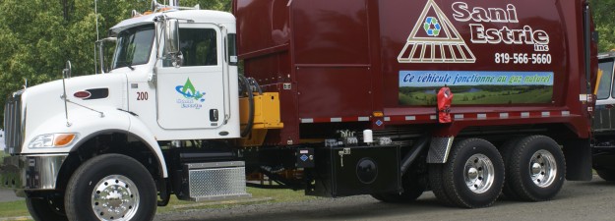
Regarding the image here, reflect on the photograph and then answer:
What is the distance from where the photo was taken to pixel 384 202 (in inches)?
572

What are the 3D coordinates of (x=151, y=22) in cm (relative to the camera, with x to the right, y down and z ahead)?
(-207, -117, 1087)

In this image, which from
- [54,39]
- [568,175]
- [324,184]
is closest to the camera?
[324,184]

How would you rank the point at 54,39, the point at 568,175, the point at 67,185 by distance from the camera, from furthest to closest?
the point at 54,39
the point at 568,175
the point at 67,185

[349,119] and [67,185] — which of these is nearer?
[67,185]

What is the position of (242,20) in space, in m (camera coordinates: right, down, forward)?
(-0.99, -1.38, 12.52)

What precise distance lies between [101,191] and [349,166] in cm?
352

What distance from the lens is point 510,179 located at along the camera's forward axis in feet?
43.6

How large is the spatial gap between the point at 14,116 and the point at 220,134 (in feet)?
8.70

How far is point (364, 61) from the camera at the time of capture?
1191cm

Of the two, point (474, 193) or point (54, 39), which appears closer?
point (474, 193)

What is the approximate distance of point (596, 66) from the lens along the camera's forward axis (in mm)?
14359

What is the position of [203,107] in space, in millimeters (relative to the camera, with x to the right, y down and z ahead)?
(-1391, -39, 10977)

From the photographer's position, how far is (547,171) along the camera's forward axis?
1362 centimetres

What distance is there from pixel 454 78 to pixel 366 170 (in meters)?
2.19

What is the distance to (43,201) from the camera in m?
11.2

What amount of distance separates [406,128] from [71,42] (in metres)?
13.2

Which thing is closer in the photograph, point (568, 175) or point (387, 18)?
point (387, 18)

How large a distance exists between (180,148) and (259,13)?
2.39 meters

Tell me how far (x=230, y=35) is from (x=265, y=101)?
3.33 feet

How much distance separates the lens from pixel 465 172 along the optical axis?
12.7 meters

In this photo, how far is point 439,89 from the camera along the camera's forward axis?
12.6m

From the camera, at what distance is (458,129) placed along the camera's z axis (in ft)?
41.6
